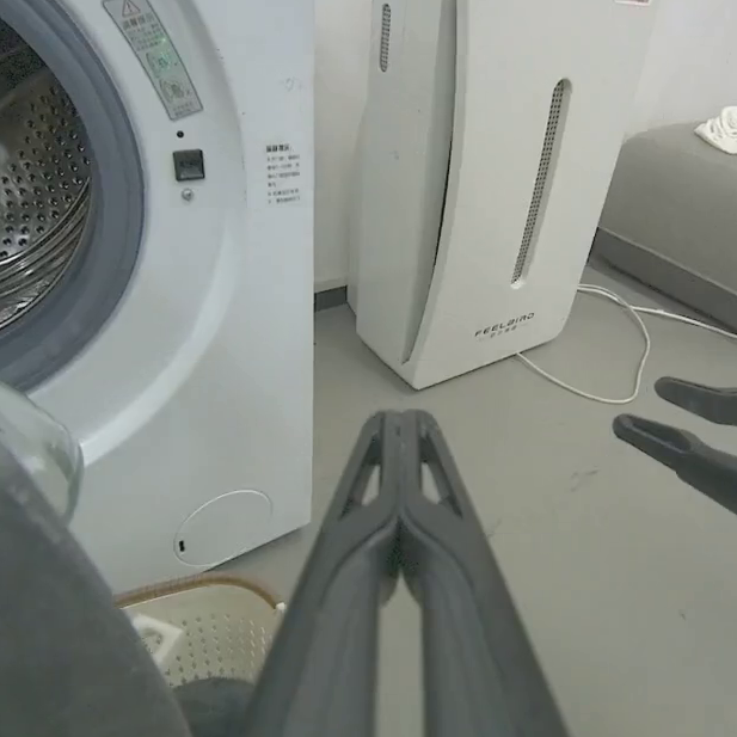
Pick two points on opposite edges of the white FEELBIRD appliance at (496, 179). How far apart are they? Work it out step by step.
Physical size ~ 39.9 cm
Opposite edges: (359, 166), (605, 190)
Size in pixels = sqrt((605 - 359)**2 + (190 - 166)**2) = 247 px
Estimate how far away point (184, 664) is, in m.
0.545
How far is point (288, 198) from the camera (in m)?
0.474
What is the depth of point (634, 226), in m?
1.442
